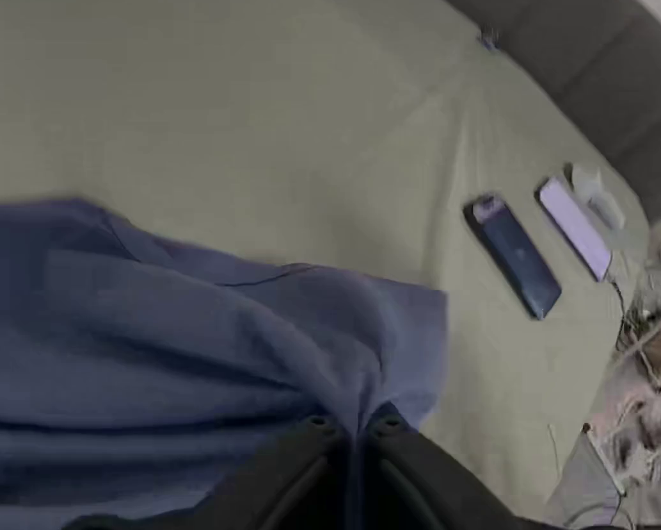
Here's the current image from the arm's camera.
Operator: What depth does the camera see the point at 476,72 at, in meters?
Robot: 0.496 meters
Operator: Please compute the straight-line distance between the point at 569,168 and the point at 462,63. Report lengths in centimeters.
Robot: 24.6 centimeters
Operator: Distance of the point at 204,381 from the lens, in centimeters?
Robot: 19.1 centimeters
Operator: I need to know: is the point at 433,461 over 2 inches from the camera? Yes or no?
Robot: yes
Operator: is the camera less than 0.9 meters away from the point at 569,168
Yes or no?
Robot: yes
